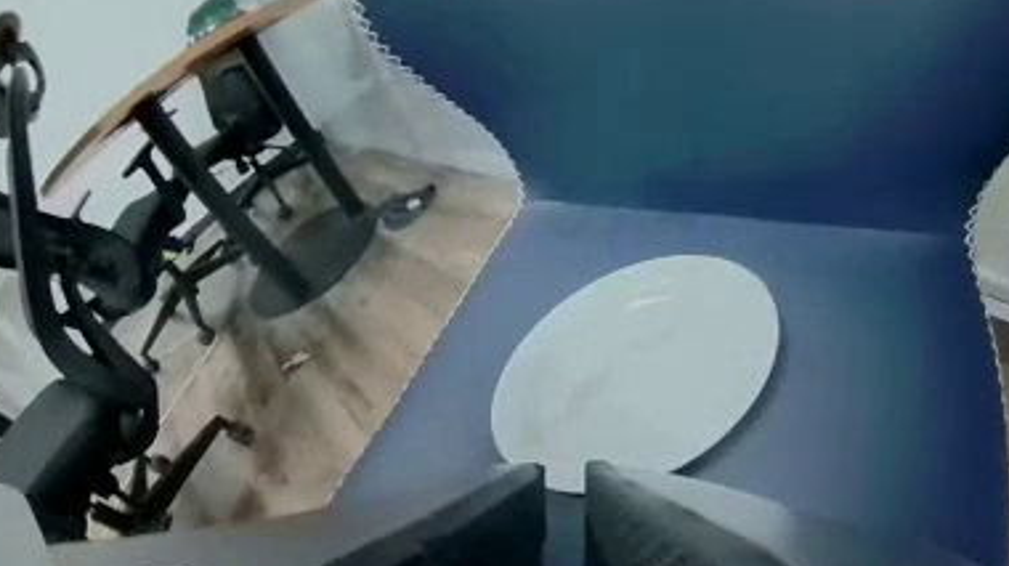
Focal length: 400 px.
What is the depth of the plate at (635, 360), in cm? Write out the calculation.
Physical span: about 18.7 cm
Edges: (497, 444), (773, 306)
Apparent span = sqrt((773 - 497)^2 + (444 - 306)^2) = 309 px
Distance = focal length * physical span / apparent span = 400 * 18.7 / 309 = 24.2 cm
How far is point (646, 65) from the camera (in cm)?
24.1
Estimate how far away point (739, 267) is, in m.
0.256
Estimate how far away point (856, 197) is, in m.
0.239
